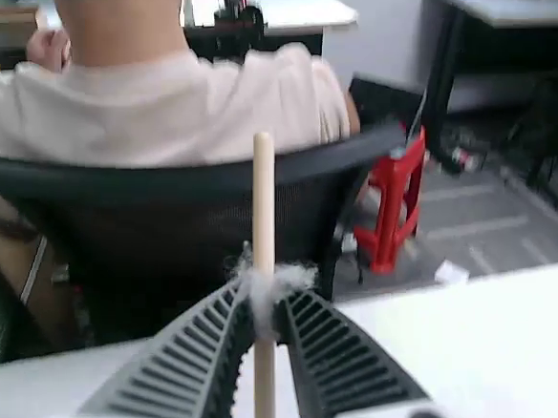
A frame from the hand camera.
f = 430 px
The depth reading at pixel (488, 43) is 200 centimeters.
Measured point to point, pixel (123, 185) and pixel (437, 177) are 186 centimeters apart.
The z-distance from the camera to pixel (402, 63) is 220 centimeters.
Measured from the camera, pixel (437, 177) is 203 centimeters away.
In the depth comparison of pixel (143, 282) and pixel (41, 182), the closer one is pixel (41, 182).
